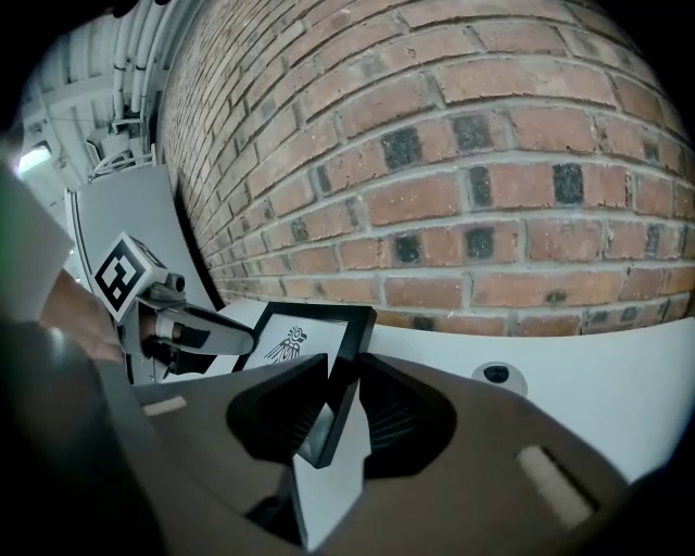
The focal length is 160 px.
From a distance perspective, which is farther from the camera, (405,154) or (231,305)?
(231,305)

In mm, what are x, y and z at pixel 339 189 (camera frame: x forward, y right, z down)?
(207, -10, -117)

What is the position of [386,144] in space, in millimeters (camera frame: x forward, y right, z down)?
(154, 44, -148)

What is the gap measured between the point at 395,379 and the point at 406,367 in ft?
0.05

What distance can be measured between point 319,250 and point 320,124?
7.47 inches

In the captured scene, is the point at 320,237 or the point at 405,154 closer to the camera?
the point at 405,154

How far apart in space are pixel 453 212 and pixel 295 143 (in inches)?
9.41

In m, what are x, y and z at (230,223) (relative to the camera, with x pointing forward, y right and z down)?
(0.403, -0.334, -0.152)

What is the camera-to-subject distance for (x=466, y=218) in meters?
0.15

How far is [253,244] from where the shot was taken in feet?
1.24

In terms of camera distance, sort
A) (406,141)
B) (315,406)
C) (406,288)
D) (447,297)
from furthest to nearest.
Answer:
1. (406,288)
2. (447,297)
3. (406,141)
4. (315,406)

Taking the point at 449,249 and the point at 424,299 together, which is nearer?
the point at 449,249

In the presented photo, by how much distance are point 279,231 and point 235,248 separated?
25.4 centimetres

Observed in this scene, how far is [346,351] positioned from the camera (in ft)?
0.36

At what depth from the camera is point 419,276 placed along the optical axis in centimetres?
20.2

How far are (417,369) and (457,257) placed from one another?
0.15 m

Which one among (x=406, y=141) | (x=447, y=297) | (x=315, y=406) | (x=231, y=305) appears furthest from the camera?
(x=231, y=305)

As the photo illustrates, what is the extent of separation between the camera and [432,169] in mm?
143

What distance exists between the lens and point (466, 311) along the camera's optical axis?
185mm

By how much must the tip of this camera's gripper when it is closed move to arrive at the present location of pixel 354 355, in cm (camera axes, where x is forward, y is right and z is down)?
(0.2, 1.2, 0.3)

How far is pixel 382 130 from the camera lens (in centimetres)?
14.7

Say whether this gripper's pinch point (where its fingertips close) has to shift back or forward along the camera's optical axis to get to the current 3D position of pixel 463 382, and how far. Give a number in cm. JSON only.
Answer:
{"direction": "back", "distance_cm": 5.1}

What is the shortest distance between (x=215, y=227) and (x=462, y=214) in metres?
0.68

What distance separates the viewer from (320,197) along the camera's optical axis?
0.741ft

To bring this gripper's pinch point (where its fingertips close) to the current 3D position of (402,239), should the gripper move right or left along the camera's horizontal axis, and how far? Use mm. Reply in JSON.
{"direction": "right", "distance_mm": 76}

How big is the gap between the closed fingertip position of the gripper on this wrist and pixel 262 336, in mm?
96

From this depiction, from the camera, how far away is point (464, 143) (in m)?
0.12
